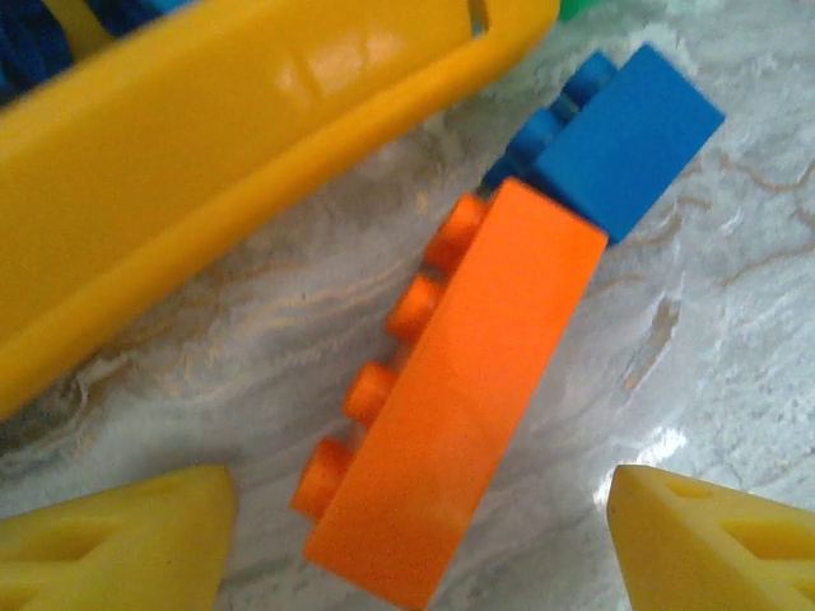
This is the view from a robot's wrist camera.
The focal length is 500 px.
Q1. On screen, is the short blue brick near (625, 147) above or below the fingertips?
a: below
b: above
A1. b

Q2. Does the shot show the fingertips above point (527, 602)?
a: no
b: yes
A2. b

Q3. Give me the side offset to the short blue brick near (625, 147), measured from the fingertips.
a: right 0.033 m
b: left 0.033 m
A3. a

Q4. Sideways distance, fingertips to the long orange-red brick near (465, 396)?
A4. Right 0.006 m

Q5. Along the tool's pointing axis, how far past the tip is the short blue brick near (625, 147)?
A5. 0.016 m

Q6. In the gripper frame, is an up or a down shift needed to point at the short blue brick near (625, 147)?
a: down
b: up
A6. b

